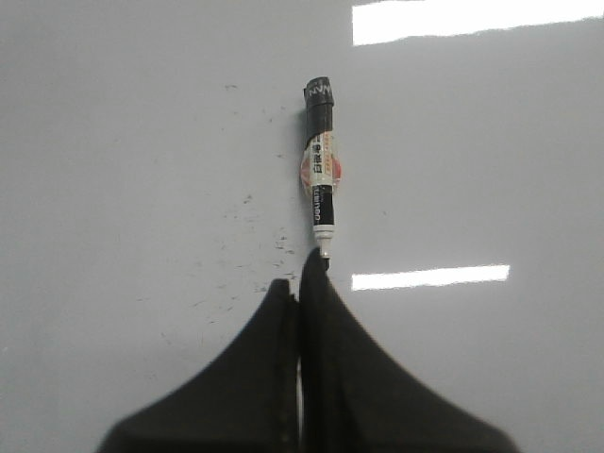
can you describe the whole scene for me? a plain light grey surface fills most of the view, with bright white glare and some faint smudges on it. a mostly black marker-like pen sits near the upper middle, and a dark, blurry gripper comes up from the bottom edge.
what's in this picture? a black and white marker pen on a pale grey surface, with the dark gripper reaching in from the bottom.
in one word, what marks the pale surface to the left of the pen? smudges
What's the depth to the marker pen at column 321, row 160 (centimeters)? 32.5
